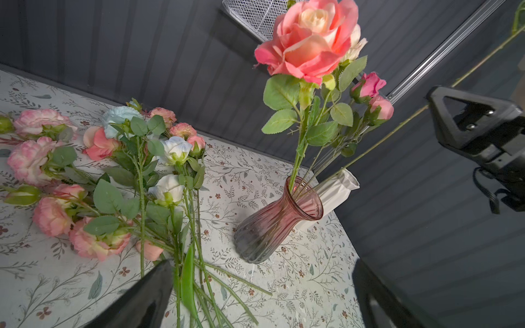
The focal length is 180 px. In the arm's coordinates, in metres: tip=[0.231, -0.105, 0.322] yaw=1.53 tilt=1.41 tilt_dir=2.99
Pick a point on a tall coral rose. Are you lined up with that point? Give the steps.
Tall coral rose: pixel (309, 40)
Spot straight below the gripper: below the picture
Gap right in the picture ~ -0.013 m
Gap up in the picture ~ 0.121 m
Picture right, in the arm's axes = (cos(yaw), sin(yaw)) = (cos(1.53), sin(1.53)) = (0.041, 0.999)
Picture up, in the arm's axes = (-sin(yaw), cos(yaw)) = (-0.999, 0.041)
Move = gap right * picture right + gap up * picture up = -0.013 * (0.041, 0.999) + 0.121 * (-0.999, 0.041) = (-0.121, -0.008) m
Goal = tip + move = (0.231, -0.105) + (-0.121, -0.008) = (0.110, -0.113) m
Distance to move = sqrt((-0.121)**2 + (-0.008)**2) = 0.121 m
Lined up (within 0.02 m)? 0.121 >= 0.02, so no
